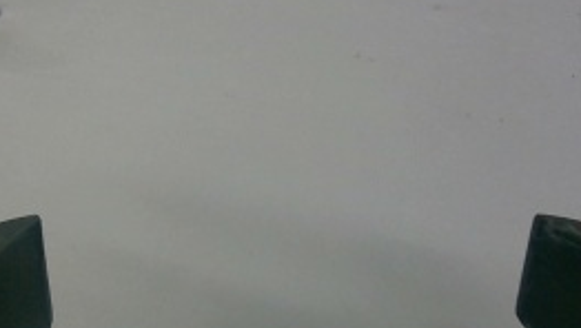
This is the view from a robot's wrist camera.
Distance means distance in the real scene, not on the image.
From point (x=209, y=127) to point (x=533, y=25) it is 15.3 centimetres.
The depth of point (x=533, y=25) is 23.3 centimetres.
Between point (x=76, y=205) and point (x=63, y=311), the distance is 4.1 centimetres.
